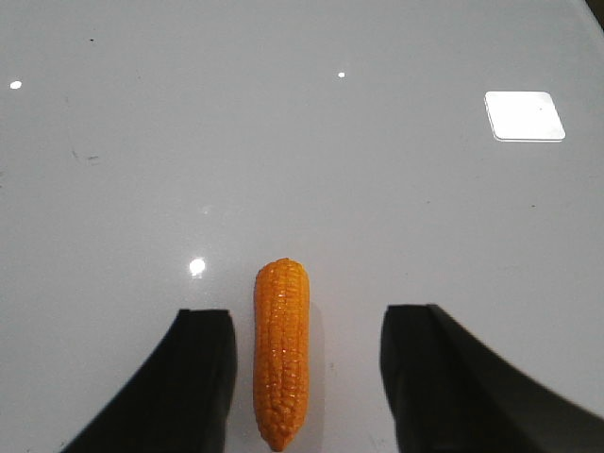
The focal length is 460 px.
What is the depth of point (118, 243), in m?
0.428
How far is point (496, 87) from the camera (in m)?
0.546
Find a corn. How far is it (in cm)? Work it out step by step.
Location: (281, 282)
Edges: (255, 355), (307, 355)
Apparent size = 307 - 255 = 52 px
True size ≈ 3.6 cm
Depth = focal length · true size / apparent size = 460 · 3.6 / 52 = 31.8 cm
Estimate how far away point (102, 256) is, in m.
0.421
